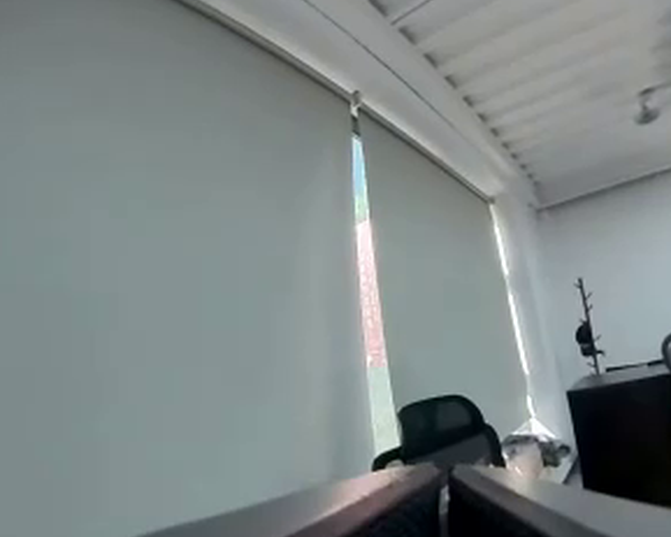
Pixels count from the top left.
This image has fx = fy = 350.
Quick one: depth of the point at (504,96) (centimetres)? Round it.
Looks like 220 cm.
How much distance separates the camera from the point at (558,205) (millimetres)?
The camera is 3377 mm from the point at (558,205).
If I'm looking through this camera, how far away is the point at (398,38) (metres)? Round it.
Close to 1.73 m.
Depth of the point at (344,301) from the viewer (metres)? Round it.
Roughly 1.45 m from the viewpoint.
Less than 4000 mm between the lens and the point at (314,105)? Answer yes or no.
Yes
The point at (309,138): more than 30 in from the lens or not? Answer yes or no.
Yes
